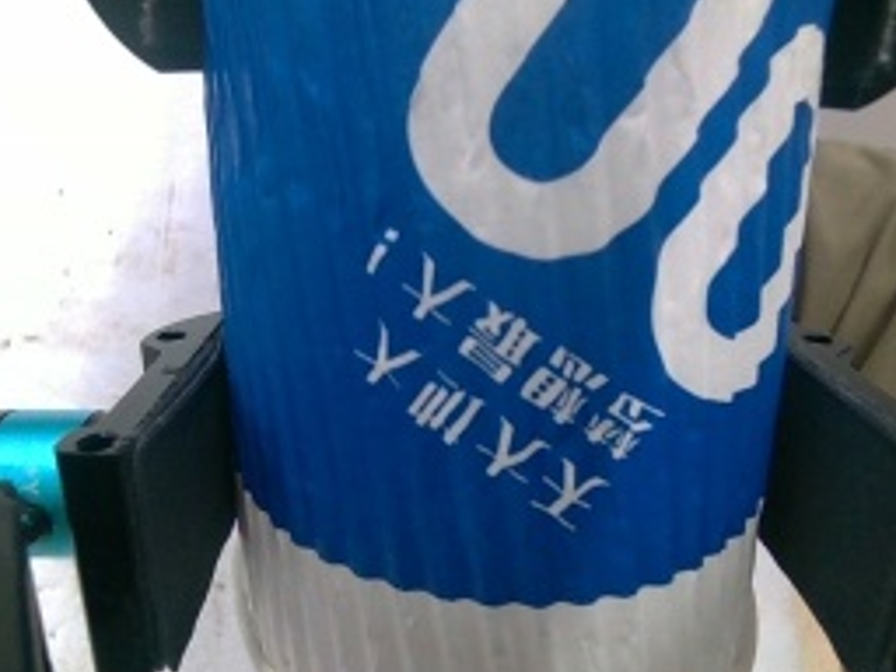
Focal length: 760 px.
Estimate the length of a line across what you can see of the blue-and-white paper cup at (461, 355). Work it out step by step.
Physical span ≈ 5.4 cm
Edge pixels: (229, 355), (778, 355)
Span in the image = 778 - 229 = 549 px
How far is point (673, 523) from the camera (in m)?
0.071
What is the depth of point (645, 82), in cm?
5.6
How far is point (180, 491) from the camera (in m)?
0.078
